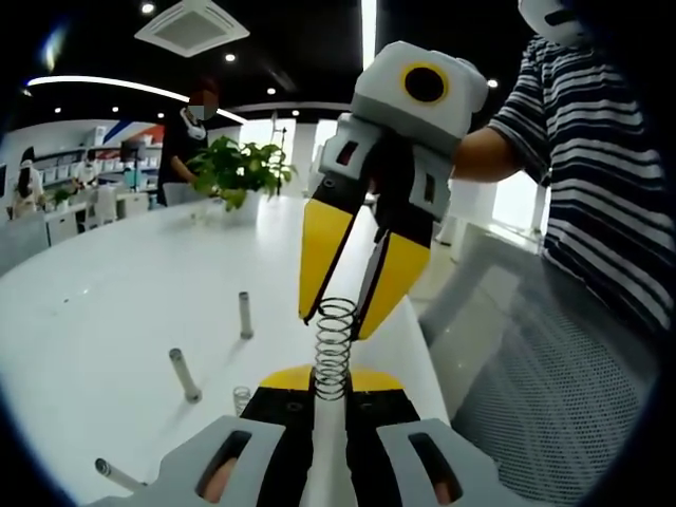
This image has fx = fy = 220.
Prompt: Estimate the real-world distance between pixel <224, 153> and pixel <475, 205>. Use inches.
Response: 173.4

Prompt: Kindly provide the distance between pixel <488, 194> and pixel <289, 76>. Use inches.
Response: 168.7

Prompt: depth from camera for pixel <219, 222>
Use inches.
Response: 30.1

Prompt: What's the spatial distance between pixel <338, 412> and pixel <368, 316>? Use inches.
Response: 5.4

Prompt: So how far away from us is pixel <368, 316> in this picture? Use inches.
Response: 3.3

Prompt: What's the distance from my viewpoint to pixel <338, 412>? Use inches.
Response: 6.5

